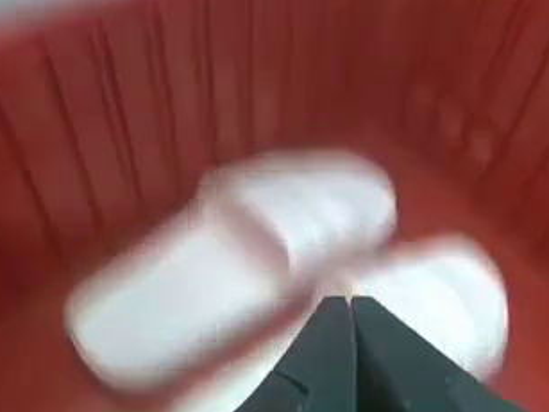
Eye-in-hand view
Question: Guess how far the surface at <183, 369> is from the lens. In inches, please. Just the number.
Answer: 15

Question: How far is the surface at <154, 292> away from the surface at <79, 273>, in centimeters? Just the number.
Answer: 6

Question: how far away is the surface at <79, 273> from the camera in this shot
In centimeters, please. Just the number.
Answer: 41

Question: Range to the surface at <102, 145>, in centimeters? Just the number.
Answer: 37

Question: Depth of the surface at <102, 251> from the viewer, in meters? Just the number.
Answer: 0.42

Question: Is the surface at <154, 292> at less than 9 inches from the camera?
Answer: no

